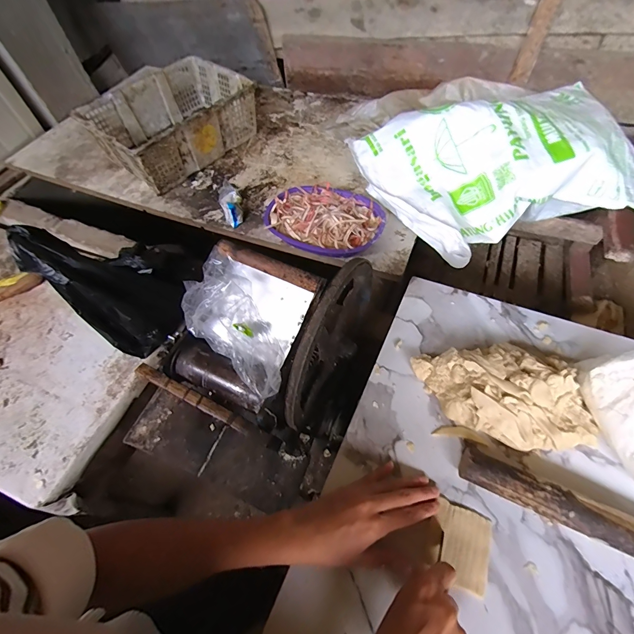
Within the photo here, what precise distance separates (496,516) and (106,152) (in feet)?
4.565

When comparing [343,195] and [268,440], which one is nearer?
[268,440]

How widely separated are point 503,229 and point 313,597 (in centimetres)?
83.1

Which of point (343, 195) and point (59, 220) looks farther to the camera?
point (59, 220)

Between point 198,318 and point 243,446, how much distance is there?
306mm

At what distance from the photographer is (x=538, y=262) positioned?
1032 mm

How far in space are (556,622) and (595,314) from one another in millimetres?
784

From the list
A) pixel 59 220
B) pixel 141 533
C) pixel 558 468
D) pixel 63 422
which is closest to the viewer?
pixel 141 533

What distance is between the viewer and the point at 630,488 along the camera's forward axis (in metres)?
0.368

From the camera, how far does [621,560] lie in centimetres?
34.5

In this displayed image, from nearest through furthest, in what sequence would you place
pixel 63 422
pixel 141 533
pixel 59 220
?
pixel 141 533, pixel 63 422, pixel 59 220

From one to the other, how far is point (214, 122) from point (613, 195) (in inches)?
42.59

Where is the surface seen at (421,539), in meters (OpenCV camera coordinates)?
(0.109, 0.230, 0.359)

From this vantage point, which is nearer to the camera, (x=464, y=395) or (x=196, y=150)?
(x=464, y=395)

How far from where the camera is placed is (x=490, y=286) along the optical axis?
1.003 meters

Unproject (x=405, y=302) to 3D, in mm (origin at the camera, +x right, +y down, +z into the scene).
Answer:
(142, -24, 543)

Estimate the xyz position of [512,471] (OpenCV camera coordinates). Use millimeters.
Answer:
(208, 164, 366)

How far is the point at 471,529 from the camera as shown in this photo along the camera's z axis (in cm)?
37.1

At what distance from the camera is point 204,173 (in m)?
1.090

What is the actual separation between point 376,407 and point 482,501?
0.154 meters

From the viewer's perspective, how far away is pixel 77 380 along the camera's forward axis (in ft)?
2.549

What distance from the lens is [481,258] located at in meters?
1.047

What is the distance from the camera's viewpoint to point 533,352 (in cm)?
47.5
